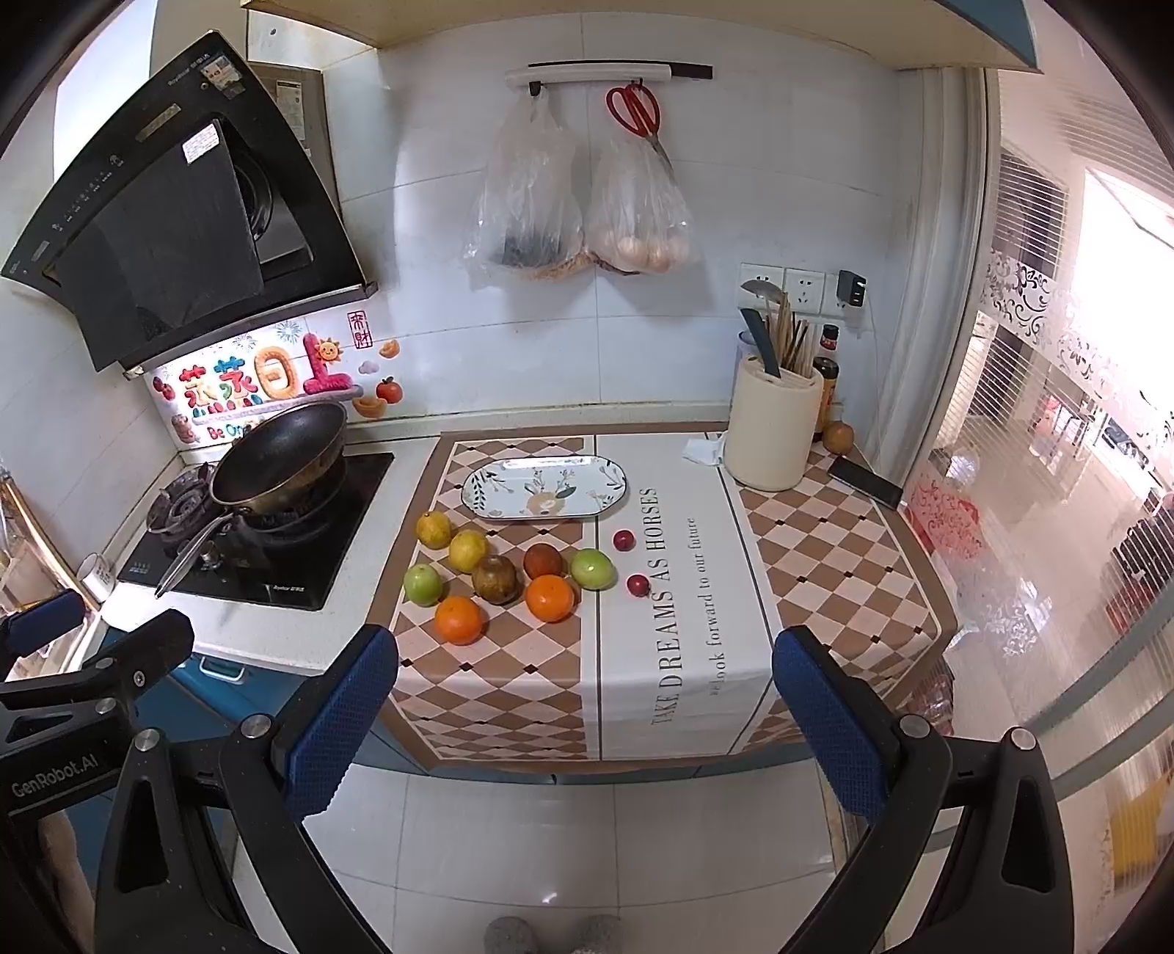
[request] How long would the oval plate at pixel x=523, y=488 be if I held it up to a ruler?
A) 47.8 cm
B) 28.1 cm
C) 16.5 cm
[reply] B
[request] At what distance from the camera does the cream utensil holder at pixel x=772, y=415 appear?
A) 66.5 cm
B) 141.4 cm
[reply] A
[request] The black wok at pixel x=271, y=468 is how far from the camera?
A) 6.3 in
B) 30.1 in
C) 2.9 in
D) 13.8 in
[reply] B
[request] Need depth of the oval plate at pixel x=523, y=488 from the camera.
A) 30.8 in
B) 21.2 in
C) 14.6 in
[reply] A
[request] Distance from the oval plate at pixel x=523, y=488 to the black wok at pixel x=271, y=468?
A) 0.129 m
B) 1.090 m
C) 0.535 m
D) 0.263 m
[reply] C
